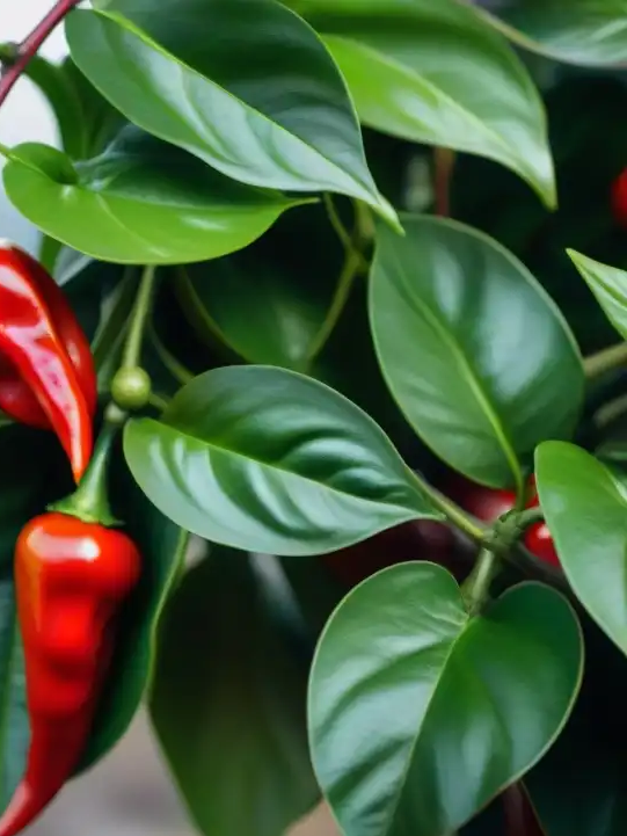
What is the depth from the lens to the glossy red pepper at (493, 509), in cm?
69.5
